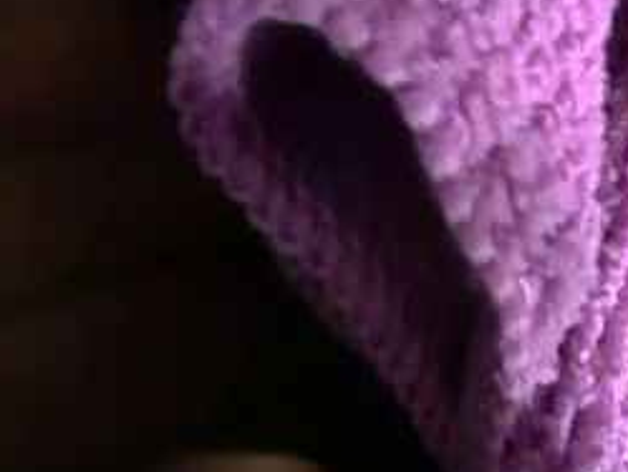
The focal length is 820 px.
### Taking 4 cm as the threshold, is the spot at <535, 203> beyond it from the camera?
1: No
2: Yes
2

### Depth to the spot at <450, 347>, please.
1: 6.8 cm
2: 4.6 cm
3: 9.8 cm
1

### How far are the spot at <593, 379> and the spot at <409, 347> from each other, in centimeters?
1.5 cm

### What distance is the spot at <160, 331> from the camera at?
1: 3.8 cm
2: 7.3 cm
2

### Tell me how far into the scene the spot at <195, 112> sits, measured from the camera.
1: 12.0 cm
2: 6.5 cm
2

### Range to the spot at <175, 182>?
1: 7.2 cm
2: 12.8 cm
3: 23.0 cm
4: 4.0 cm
1

